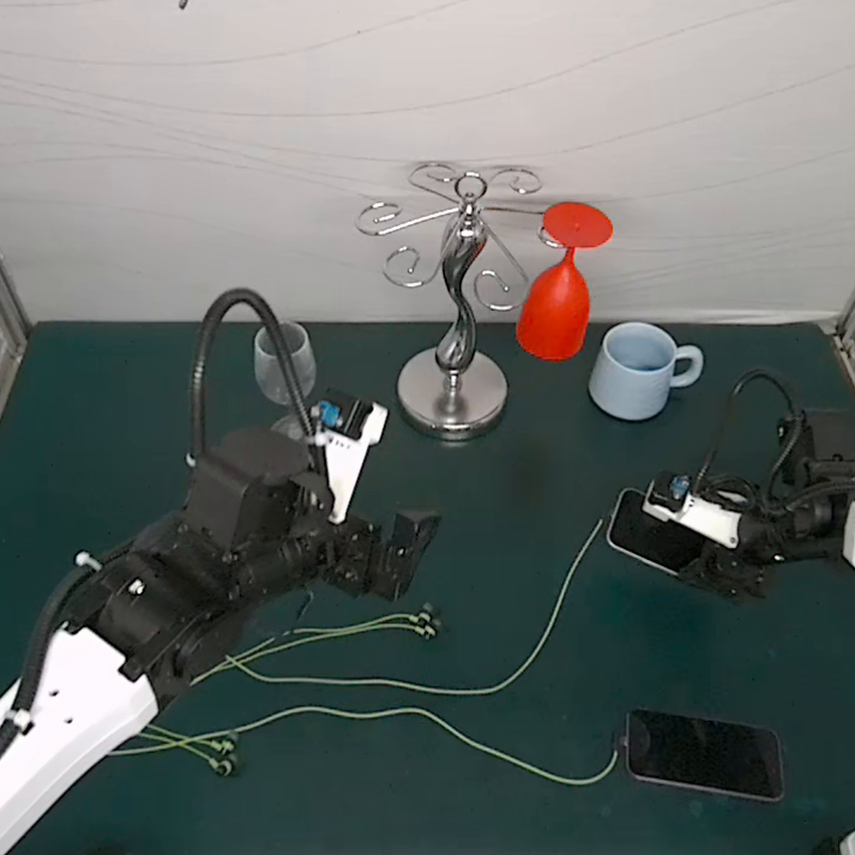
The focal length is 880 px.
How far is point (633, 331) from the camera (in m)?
1.13
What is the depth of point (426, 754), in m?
0.88
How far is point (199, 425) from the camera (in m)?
0.53
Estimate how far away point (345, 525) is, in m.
0.64
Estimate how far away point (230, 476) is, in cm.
52.8
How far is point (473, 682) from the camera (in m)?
0.89
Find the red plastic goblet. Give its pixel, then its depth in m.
(555, 303), 0.993 m
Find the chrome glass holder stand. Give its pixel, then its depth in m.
(458, 393), 1.158 m
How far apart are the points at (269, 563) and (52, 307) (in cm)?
80.4
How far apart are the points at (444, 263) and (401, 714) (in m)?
0.48
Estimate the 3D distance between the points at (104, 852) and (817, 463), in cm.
66.1
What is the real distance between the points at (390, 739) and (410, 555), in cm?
32.0
